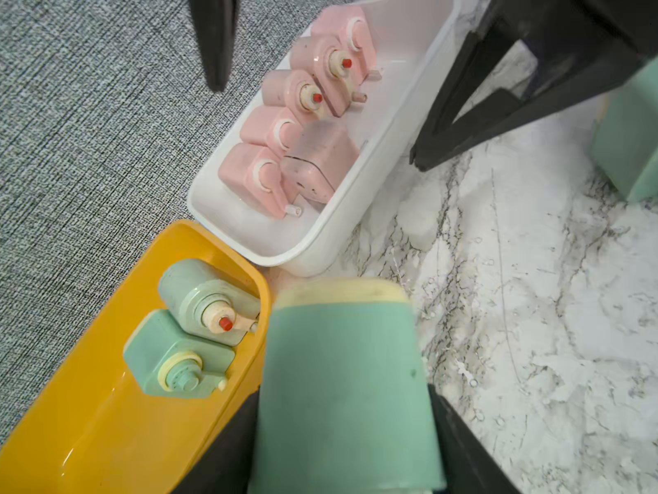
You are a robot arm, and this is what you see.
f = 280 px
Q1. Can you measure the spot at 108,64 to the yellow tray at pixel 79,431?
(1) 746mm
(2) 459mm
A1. 2

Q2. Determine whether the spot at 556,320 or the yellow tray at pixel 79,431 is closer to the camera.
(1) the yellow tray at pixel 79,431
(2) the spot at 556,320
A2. 2

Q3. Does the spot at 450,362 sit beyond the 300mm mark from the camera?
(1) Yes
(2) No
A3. 2

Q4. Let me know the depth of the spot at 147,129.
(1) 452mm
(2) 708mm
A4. 1

